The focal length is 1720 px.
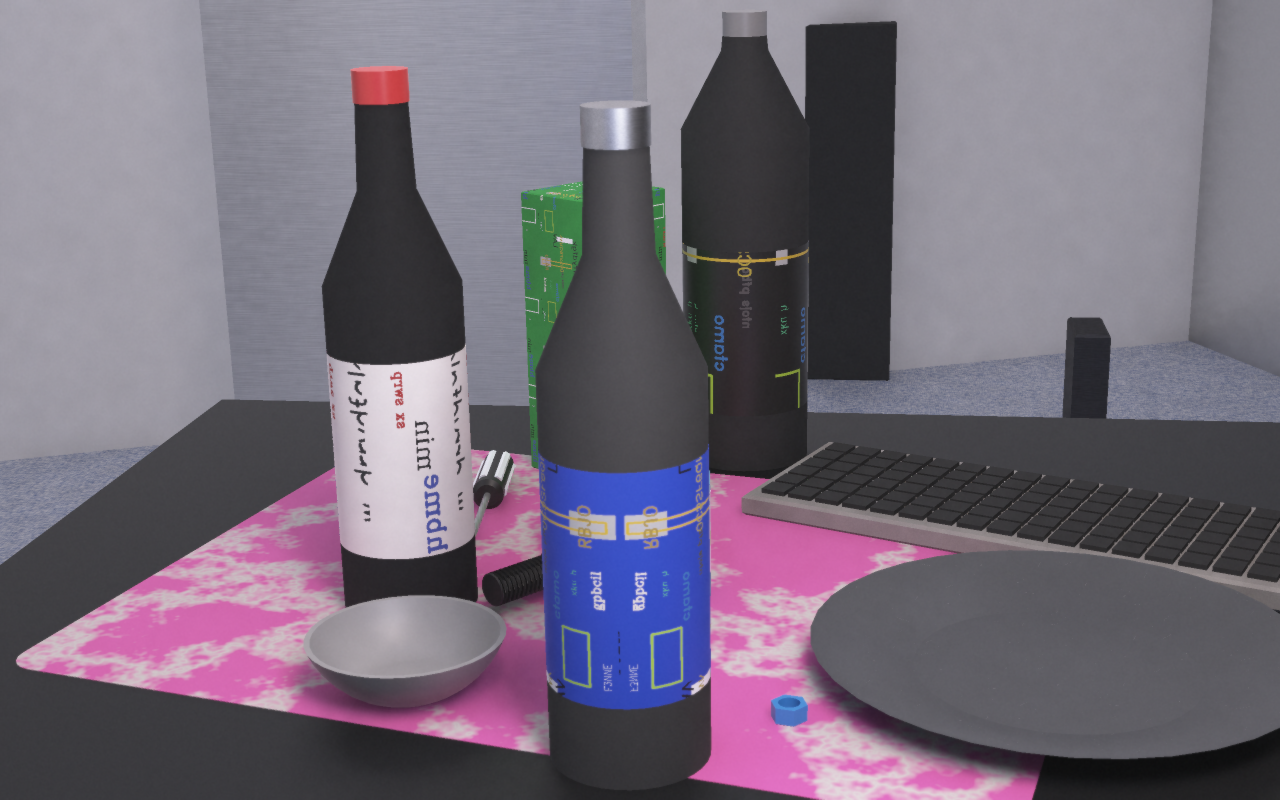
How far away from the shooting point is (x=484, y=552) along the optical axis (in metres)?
1.056

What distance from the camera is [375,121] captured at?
0.895 metres

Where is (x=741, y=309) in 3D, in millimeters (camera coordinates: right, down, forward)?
(69, -61, 1164)

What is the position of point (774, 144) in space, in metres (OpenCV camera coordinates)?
(0.089, -0.169, 1.136)

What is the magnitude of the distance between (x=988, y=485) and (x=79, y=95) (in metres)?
2.911

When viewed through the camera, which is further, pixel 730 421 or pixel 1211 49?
pixel 1211 49

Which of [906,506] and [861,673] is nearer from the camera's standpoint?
[861,673]

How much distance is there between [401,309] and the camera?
0.900 metres

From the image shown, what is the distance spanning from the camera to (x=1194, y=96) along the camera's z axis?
4.324 metres

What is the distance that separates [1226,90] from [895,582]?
3.652m

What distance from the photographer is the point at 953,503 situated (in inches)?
42.28

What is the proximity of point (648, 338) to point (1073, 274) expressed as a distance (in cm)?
381.1

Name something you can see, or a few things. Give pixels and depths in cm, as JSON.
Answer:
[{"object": "nut", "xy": [789, 710], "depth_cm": 82.4}, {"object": "plate", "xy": [1056, 653], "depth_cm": 89.0}]

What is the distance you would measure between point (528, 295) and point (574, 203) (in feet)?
0.278

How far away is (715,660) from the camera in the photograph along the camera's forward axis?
2.950 ft

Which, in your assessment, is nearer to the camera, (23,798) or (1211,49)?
(23,798)

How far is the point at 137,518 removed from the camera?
1.129 meters

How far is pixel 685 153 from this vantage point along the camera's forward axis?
1.164 meters
